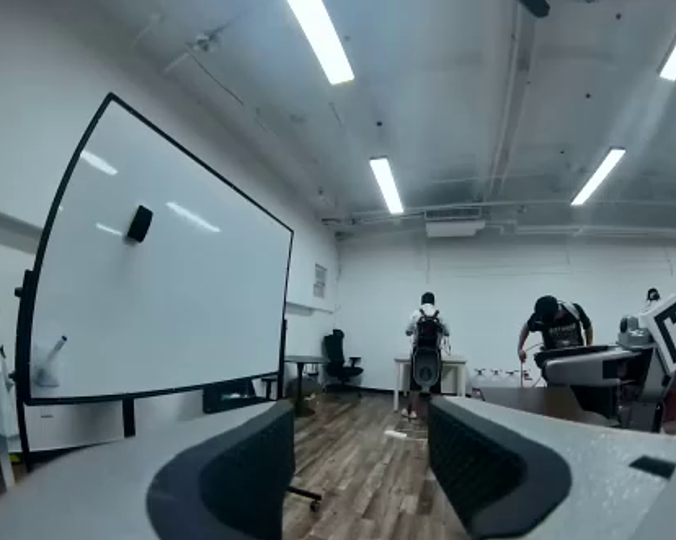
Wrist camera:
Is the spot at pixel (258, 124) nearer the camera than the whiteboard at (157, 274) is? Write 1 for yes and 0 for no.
0
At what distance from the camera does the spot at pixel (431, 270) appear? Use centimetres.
453.1 centimetres.
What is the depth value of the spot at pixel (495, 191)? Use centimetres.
372.7 centimetres.
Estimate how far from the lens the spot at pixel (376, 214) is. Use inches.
172.7 inches.
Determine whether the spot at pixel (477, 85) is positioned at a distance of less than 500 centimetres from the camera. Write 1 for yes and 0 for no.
1
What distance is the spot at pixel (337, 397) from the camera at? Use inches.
154.6 inches.
